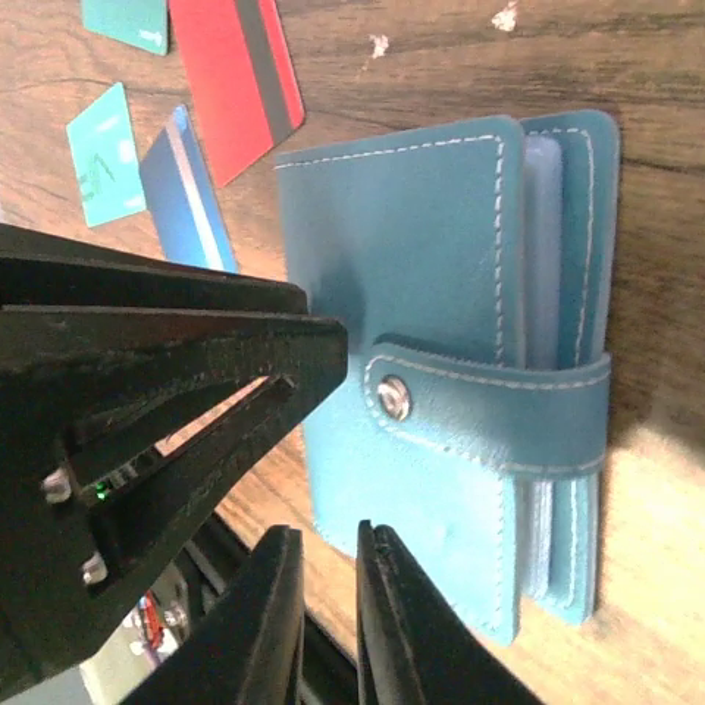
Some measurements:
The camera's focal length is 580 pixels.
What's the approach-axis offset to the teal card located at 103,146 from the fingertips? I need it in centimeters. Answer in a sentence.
The along-axis distance from the fingertips to the teal card located at 103,146 works out to 21.8 centimeters.
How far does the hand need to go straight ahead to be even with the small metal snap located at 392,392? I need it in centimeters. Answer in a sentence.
Along the tool axis, the small metal snap located at 392,392 sits beyond the tool tip by 3.4 centimeters.
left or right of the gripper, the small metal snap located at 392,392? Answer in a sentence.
With respect to the fingers, the small metal snap located at 392,392 is located on the right.
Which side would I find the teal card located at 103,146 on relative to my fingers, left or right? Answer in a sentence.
Aligning the TCP with the teal card located at 103,146 requires a shift to the left.
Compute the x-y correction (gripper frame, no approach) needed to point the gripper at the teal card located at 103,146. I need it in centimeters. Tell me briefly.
Go 10.9 centimeters left and 4.5 centimeters up.
